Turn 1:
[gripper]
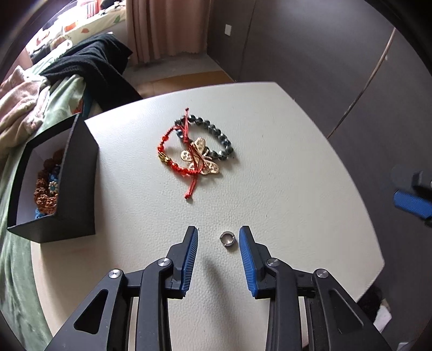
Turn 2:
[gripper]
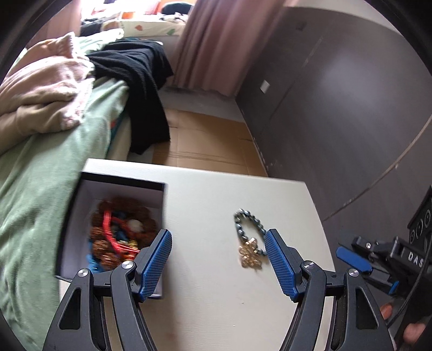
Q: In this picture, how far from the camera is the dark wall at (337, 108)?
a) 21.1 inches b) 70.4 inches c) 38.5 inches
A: a) 21.1 inches
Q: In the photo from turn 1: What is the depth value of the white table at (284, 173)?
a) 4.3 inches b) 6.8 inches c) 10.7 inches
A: b) 6.8 inches
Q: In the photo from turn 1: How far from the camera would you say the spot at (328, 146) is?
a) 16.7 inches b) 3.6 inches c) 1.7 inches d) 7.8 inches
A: d) 7.8 inches
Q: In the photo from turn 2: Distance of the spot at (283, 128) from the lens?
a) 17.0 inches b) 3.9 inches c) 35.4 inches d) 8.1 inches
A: c) 35.4 inches
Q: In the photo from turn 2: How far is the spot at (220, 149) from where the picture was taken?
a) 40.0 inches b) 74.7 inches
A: a) 40.0 inches
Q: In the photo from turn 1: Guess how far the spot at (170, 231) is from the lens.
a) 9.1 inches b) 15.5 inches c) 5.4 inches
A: c) 5.4 inches
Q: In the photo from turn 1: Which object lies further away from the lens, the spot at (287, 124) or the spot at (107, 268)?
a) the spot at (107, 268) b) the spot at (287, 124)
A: b) the spot at (287, 124)
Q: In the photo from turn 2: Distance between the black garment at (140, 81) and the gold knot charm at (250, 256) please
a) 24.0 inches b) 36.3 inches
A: a) 24.0 inches
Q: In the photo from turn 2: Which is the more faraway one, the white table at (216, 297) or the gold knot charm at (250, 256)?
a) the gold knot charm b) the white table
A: a) the gold knot charm
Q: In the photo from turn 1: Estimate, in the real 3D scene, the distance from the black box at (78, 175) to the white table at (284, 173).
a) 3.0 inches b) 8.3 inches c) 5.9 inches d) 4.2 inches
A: b) 8.3 inches
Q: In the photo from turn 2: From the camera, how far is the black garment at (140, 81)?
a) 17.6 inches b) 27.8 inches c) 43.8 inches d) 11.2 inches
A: a) 17.6 inches
